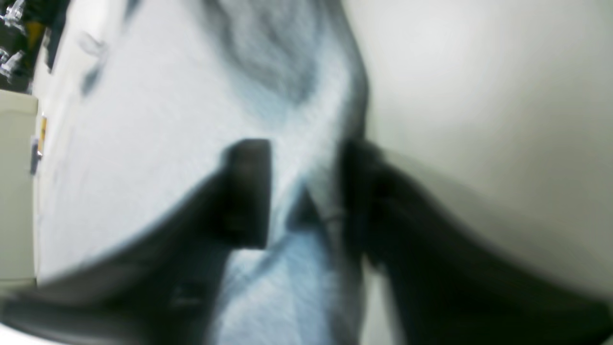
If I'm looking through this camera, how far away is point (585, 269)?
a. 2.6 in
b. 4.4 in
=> a
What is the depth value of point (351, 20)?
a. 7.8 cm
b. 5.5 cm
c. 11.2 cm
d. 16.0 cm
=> c
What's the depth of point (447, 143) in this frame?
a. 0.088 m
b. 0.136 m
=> a
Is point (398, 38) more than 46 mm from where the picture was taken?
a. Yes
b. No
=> a
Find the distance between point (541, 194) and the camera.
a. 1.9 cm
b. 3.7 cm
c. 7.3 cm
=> c
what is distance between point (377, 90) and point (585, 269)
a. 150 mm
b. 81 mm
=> b
